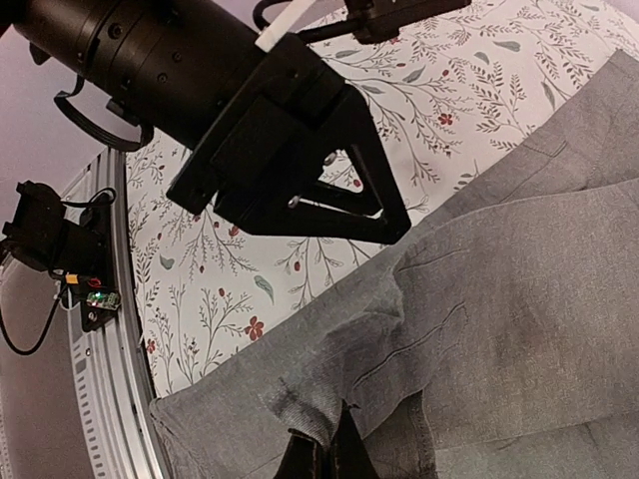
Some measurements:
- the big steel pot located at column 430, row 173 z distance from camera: no big steel pot in this image
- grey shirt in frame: true
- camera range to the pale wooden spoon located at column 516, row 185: not in this picture
